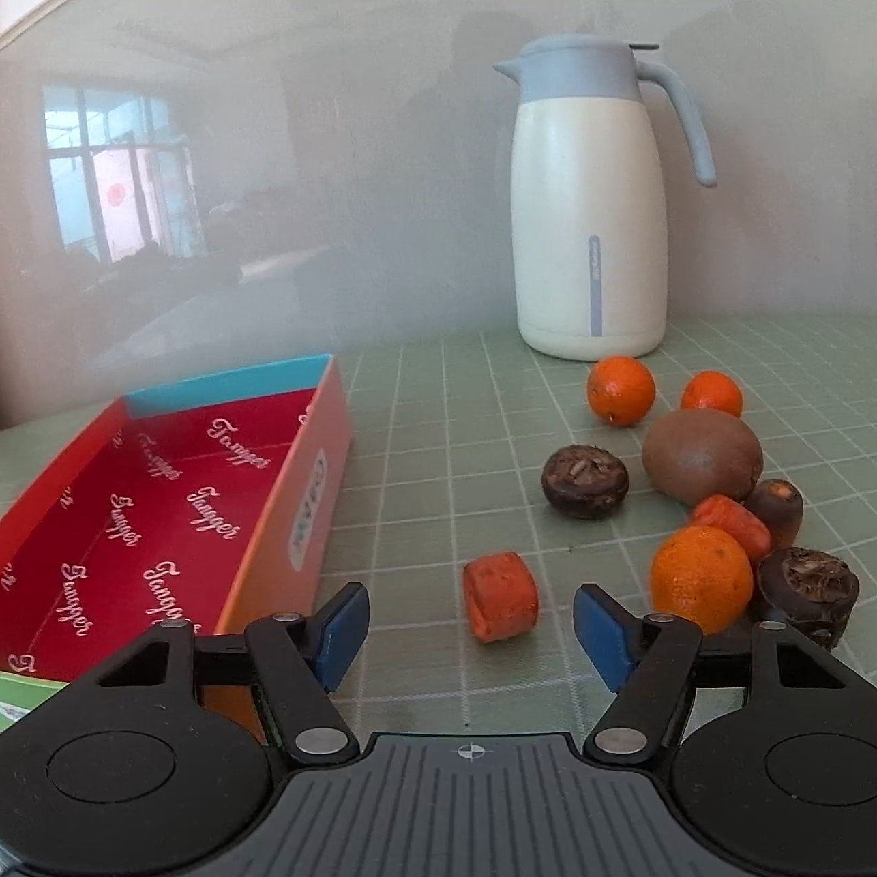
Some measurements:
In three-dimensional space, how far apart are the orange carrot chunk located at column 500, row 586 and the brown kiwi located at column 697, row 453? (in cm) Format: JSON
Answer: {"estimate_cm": 11.2}
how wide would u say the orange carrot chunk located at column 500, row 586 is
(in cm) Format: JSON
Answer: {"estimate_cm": 2.5}
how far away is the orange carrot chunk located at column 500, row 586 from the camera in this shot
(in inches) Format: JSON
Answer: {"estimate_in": 6.6}
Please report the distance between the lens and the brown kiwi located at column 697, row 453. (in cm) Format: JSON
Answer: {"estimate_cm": 21.3}
